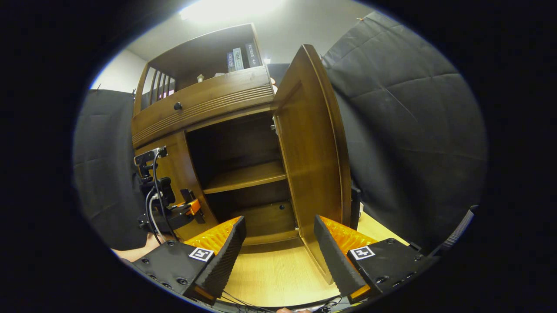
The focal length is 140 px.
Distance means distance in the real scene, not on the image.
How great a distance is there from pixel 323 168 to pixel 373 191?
984 mm

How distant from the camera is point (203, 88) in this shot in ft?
1.006

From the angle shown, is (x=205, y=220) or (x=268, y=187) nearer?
(x=205, y=220)

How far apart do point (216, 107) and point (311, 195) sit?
1.093 feet

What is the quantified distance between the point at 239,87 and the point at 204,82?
0.378ft

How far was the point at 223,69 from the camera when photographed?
614 millimetres

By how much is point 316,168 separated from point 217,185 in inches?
14.47

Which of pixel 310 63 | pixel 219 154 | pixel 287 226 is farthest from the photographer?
pixel 219 154

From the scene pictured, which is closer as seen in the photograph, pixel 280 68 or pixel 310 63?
pixel 310 63

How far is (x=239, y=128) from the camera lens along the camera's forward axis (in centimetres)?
72.7

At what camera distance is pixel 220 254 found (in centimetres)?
6.7

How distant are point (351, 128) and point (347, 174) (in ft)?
3.299

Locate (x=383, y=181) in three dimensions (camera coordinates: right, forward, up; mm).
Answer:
(705, 747, -163)

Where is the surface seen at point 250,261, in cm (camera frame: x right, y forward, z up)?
(-11.7, 42.0, -47.5)

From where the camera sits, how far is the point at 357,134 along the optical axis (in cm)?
89.1

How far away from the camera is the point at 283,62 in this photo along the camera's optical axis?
1144mm

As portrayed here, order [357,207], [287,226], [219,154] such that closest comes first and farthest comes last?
[357,207]
[287,226]
[219,154]

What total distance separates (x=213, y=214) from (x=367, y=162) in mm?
987

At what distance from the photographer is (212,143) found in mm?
708

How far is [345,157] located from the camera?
3.96 inches

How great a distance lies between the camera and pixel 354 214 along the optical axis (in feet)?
0.480

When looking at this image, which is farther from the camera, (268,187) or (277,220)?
(268,187)

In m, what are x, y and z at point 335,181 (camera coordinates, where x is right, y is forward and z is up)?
(0.050, 0.115, -0.021)
